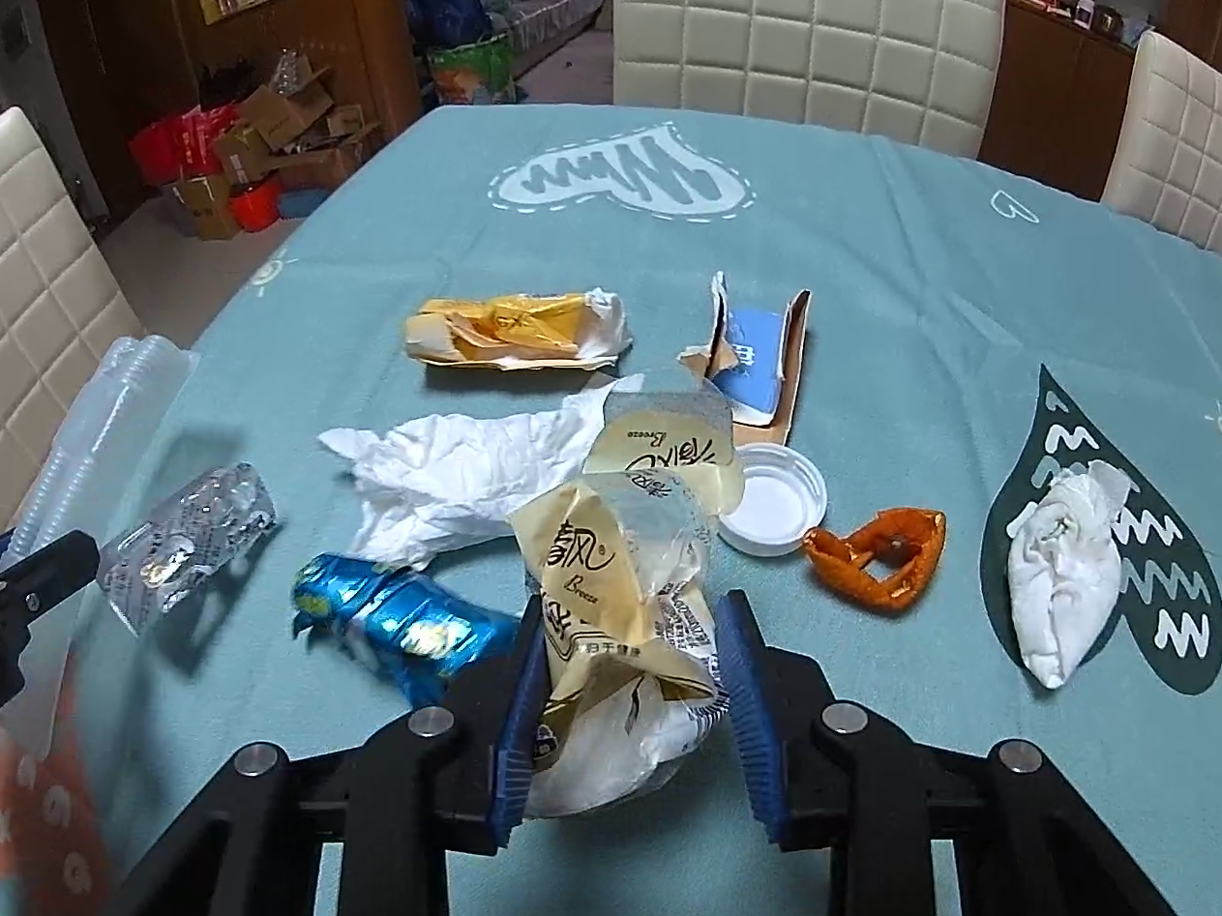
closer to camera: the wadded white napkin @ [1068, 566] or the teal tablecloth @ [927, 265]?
The wadded white napkin.
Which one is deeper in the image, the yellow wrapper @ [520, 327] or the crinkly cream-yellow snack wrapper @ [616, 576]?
The yellow wrapper.
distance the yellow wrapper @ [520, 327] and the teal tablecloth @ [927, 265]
9.0 inches.
